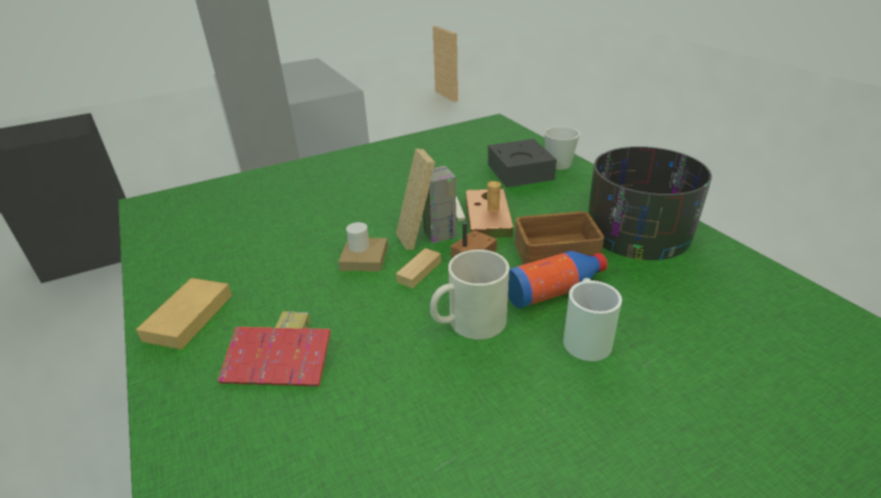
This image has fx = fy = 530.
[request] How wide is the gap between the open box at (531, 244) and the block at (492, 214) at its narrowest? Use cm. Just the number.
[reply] 1.3
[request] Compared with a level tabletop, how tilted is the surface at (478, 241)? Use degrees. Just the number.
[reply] 1
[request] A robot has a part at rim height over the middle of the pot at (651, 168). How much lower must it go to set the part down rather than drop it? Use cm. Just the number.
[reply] 12.7
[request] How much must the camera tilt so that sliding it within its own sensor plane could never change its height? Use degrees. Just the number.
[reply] 56
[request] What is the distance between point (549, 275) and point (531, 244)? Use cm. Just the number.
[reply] 9.3
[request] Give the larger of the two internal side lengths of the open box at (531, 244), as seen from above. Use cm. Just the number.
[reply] 12.2
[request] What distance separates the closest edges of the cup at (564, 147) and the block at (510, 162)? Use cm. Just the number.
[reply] 0.8
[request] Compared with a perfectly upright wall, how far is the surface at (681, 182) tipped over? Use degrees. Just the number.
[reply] 1
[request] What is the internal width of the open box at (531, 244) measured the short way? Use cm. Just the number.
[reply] 8.5
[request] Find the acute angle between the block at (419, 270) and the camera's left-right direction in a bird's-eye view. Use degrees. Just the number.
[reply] 57
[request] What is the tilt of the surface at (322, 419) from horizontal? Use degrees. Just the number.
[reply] 0
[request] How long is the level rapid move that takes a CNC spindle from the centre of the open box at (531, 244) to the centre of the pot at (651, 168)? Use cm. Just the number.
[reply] 17.4
